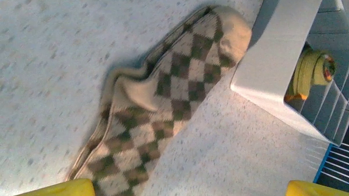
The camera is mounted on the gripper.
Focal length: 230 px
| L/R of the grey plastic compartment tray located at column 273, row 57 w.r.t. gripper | Right. |
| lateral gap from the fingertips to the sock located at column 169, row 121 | Left: 21 mm. |
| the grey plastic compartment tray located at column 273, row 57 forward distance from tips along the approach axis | 205 mm. |
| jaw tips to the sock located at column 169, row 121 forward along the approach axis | 141 mm. |
